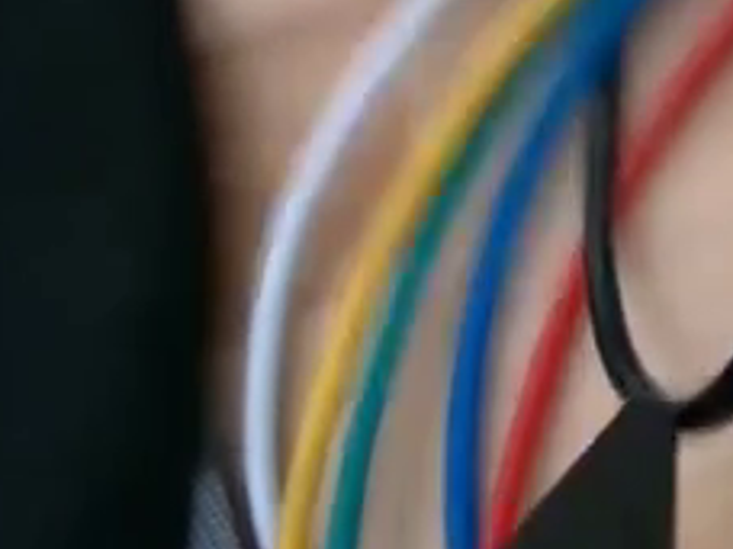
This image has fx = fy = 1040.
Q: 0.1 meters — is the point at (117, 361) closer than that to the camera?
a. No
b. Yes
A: a.
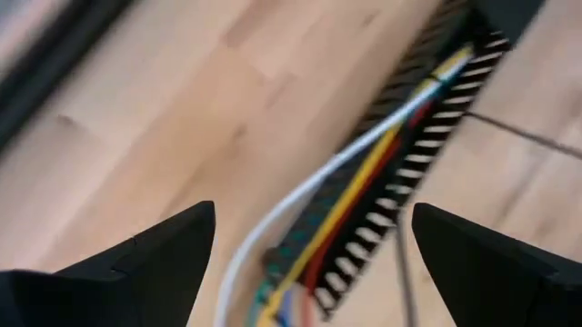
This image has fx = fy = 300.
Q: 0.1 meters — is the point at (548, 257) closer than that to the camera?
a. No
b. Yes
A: b.
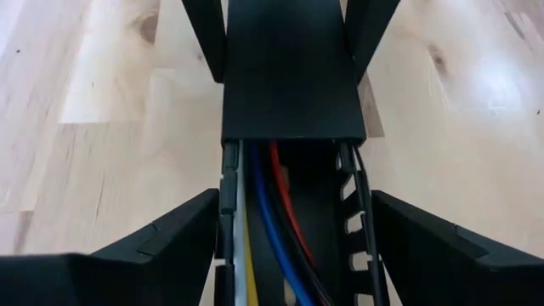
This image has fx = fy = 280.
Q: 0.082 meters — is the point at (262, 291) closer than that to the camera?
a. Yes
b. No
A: b.
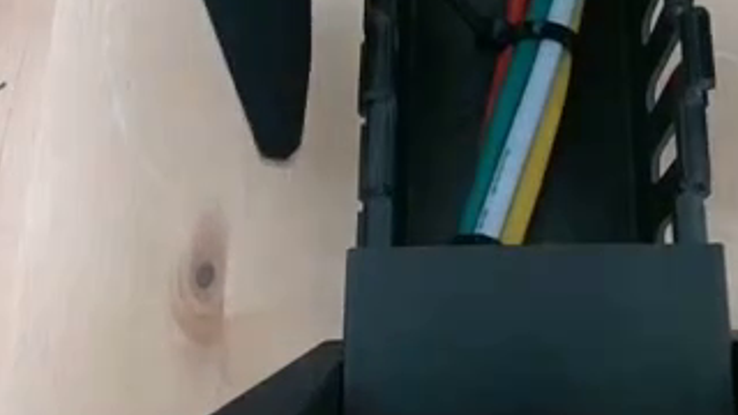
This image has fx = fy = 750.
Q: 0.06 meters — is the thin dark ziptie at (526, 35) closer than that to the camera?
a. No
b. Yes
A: a.
